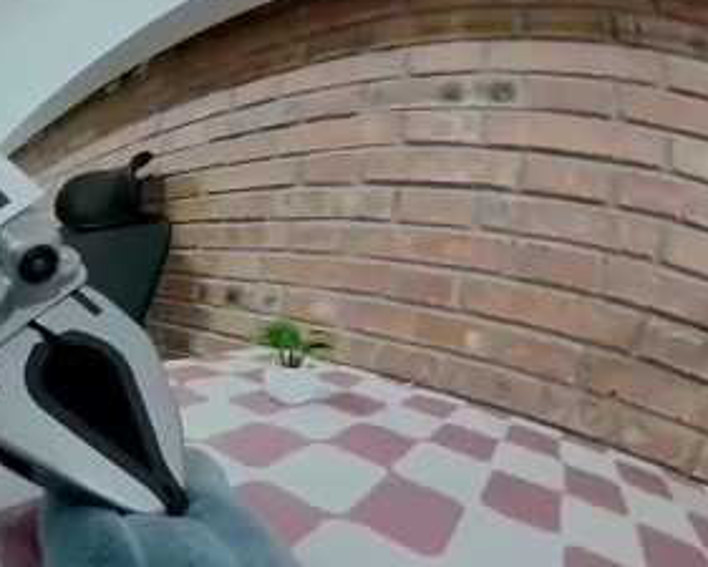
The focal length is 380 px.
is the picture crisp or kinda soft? it's kinda soft and a bit blurry, without much fine detail.
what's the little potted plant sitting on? it's sitting on the checkered surface, near the brick wall.
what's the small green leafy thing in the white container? a potted plant
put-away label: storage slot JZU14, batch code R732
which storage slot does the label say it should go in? it should go in storage slot JZU14.
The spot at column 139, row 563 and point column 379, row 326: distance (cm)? 56 cm
